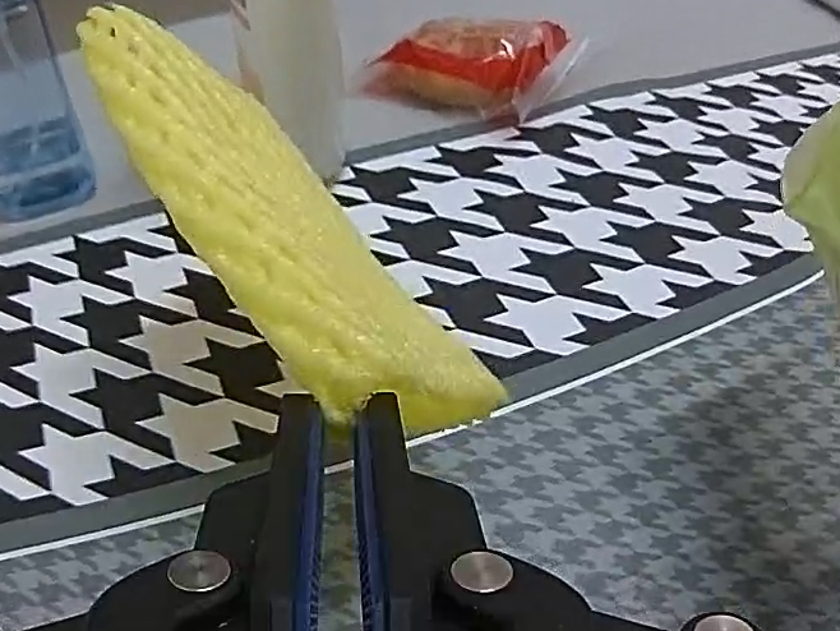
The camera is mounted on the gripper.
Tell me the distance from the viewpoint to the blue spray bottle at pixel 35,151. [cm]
28.0 centimeters
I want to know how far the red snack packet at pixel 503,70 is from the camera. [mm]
314 millimeters
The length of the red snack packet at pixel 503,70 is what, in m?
0.087 meters
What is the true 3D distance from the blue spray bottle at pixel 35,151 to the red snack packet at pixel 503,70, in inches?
7.4 inches
